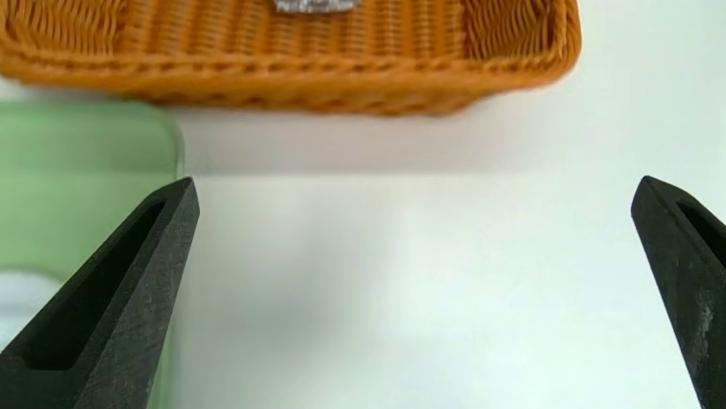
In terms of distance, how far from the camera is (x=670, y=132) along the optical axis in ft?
1.24

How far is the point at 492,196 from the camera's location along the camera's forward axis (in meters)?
0.35

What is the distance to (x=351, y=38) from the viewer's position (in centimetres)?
37.9

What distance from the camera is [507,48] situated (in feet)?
1.10

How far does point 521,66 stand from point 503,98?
95 millimetres

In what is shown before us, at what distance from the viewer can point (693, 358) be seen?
94mm

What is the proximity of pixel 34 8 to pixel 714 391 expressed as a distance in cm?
33.6

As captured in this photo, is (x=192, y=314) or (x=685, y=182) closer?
(x=192, y=314)

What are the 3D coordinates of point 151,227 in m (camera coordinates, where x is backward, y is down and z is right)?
(-0.101, 0.004, -0.037)

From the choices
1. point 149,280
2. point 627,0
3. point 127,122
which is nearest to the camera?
point 149,280

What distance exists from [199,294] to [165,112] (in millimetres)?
115

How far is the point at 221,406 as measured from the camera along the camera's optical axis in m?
0.29

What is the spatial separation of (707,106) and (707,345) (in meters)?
0.36

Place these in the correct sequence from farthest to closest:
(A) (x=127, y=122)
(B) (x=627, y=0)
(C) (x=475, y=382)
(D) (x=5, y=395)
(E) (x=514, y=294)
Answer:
1. (B) (x=627, y=0)
2. (A) (x=127, y=122)
3. (E) (x=514, y=294)
4. (C) (x=475, y=382)
5. (D) (x=5, y=395)

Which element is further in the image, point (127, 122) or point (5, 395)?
point (127, 122)

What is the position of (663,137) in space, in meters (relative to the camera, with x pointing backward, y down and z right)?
(-0.375, -0.044, 0.197)

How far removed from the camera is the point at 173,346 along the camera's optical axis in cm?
30.1

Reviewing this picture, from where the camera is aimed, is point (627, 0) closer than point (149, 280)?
No

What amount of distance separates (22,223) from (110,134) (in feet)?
0.23

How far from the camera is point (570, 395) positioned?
0.31m

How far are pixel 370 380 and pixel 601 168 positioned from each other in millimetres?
197

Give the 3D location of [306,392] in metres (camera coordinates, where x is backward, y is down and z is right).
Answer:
(-0.297, 0.099, -0.030)

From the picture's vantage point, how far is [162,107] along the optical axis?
1.151 feet
